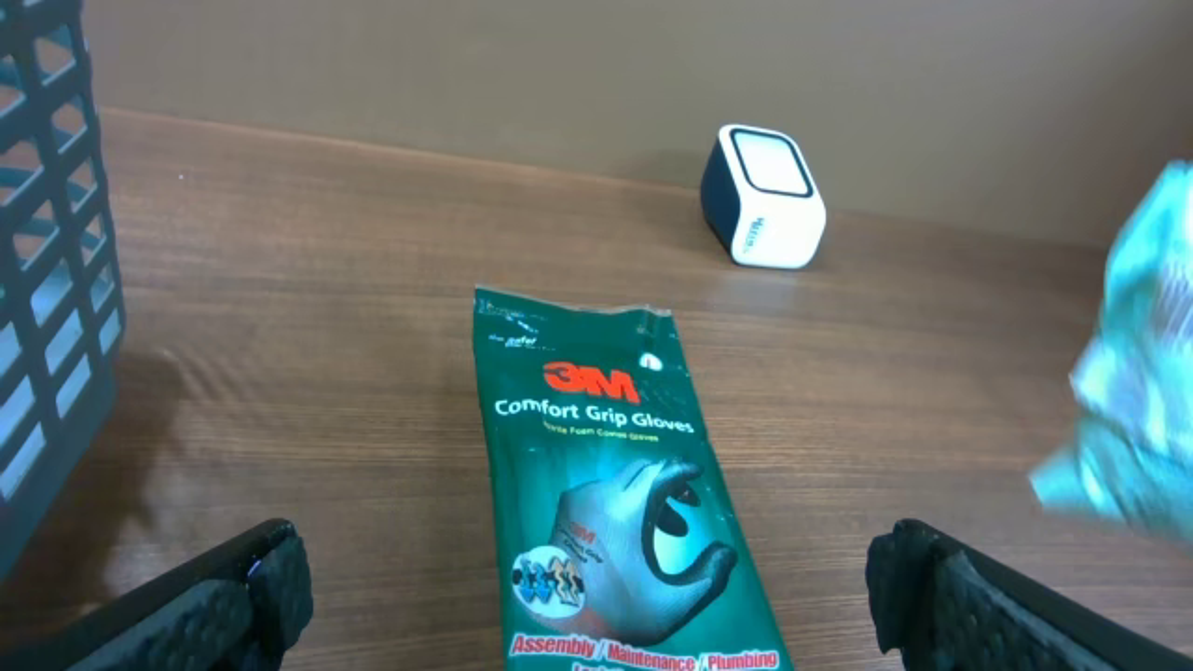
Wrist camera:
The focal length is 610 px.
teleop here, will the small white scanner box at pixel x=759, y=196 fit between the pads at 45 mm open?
no
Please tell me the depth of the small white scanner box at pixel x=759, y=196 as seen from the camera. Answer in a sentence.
In camera coordinates, the small white scanner box at pixel x=759, y=196 has a depth of 524 mm.
